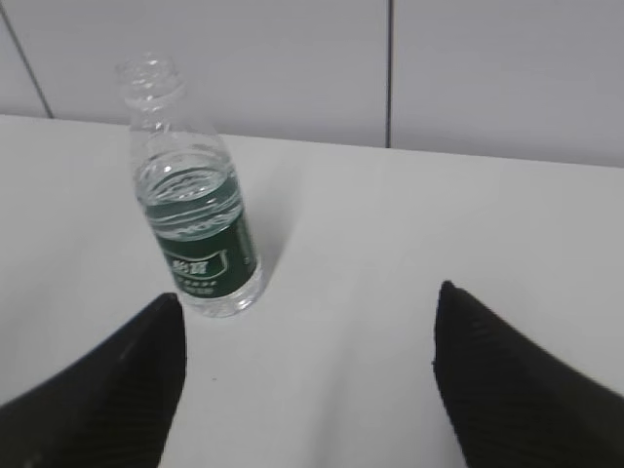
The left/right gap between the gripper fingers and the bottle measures 6 centimeters to the left.
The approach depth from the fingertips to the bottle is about 15 centimeters.
